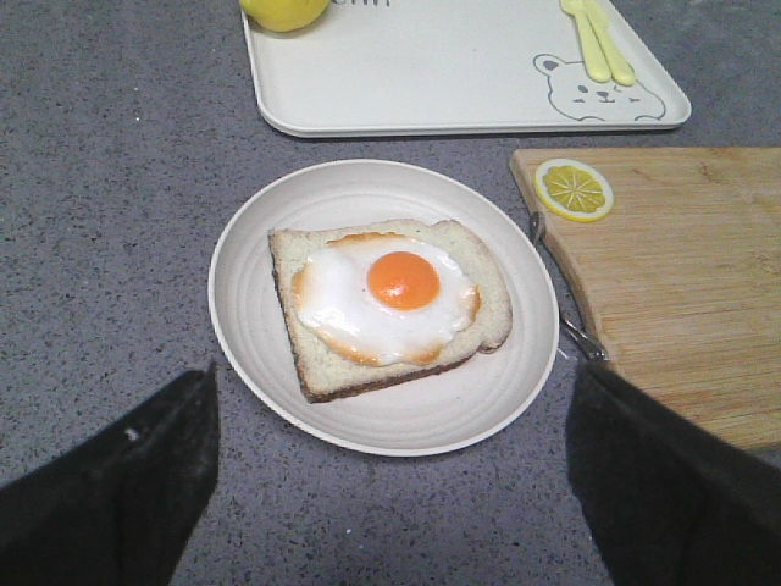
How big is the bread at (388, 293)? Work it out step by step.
True size ≈ 13.4 cm
Edge pixels: (285, 319), (498, 266)
Size in the image = √((498 − 285)² + (319 − 266)²) = 219 px
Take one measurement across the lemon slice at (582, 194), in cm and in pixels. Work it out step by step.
True size ≈ 6.0 cm
Edge pixels: (535, 171), (611, 208)
Size in the image = √((611 − 535)² + (208 − 171)²) = 85 px
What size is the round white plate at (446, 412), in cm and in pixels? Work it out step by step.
True size ≈ 19.4 cm
Edge pixels: (215, 251), (551, 363)
Size in the image = √((551 − 215)² + (363 − 251)²) = 354 px
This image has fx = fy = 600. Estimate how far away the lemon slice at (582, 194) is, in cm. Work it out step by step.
Depth = focal length × true size ÷ size in the image = 600 × 6.0 ÷ 85 = 42.4 cm
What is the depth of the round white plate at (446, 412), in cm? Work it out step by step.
Depth = focal length × true size ÷ size in the image = 600 × 19.4 ÷ 354 = 32.9 cm
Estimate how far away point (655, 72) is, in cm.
56.2
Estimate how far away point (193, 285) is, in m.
0.344
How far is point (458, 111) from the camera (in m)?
0.486
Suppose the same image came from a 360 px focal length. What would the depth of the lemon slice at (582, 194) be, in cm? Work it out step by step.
Depth = focal length × true size ÷ size in the image = 360 × 6.0 ÷ 85 = 25.4 cm
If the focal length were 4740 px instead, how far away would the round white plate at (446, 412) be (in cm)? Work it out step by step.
Depth = focal length × true size ÷ size in the image = 4740 × 19.4 ÷ 354 = 259.8 cm
